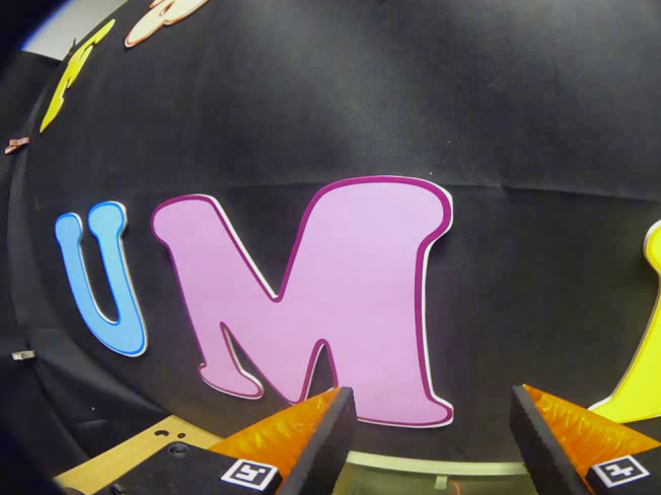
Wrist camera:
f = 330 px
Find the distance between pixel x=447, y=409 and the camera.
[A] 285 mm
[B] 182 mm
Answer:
A
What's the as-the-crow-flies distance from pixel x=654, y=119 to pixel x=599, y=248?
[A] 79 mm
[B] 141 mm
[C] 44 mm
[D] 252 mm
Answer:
B
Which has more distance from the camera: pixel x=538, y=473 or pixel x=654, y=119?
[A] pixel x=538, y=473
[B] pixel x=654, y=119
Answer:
B
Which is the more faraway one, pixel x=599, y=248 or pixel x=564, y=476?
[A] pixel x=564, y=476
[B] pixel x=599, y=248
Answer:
B
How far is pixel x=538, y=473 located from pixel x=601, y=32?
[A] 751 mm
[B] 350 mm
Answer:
B
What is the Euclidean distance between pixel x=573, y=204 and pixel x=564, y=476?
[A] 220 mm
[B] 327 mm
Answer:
A
